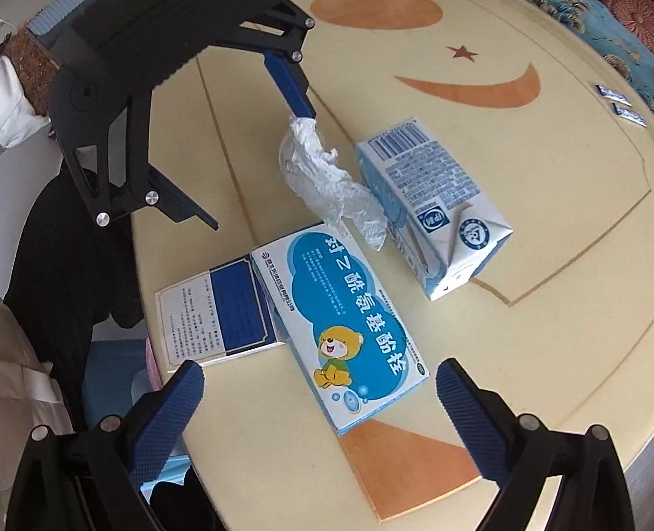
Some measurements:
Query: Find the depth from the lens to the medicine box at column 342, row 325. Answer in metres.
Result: 0.154 metres.
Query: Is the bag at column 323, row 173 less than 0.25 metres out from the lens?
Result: Yes.
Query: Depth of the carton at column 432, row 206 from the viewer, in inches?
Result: 4.9 inches.
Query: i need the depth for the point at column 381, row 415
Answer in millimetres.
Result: 163 millimetres.
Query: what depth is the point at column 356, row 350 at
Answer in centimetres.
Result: 14.9 centimetres.
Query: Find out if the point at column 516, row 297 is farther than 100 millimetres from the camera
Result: Yes.
